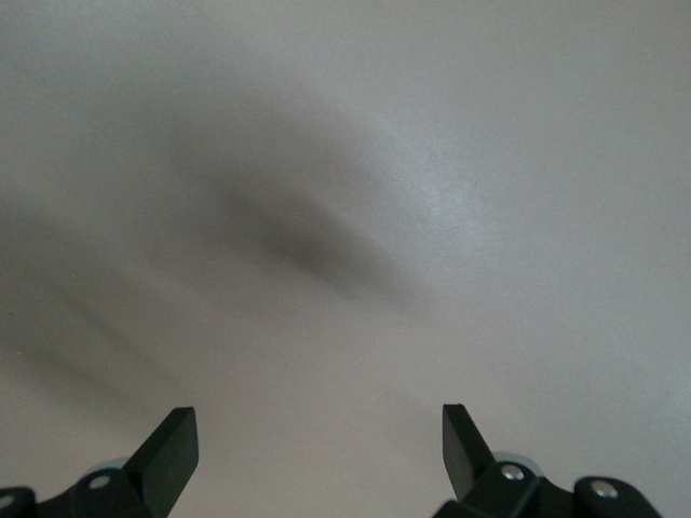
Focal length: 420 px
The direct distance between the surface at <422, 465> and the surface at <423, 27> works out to 12.2 inches.
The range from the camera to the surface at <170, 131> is 10.4 inches.
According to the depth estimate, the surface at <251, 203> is 10.9 inches from the camera.
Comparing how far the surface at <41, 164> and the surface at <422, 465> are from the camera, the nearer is the surface at <41, 164>.
